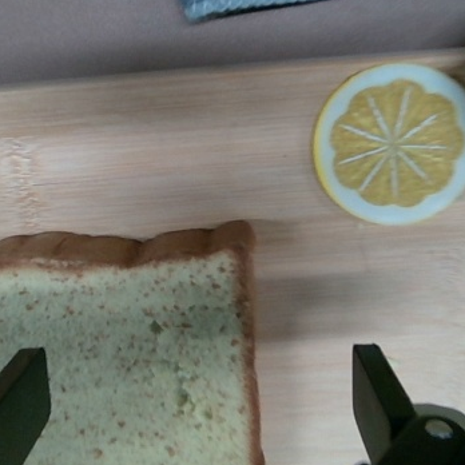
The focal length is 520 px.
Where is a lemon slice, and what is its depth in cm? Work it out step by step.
Location: (397, 139)
Edges: (397, 64), (397, 223)
Span in the image = 223 - 64 = 159 px
Actual span: about 5.7 cm
Distance = focal length * actual span / span in the image = 520 * 5.7 / 159 = 18.6 cm
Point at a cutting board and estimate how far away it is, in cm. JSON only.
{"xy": [144, 155], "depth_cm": 18.6}
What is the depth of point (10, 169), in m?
0.19
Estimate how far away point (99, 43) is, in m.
0.18
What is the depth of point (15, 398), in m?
0.13
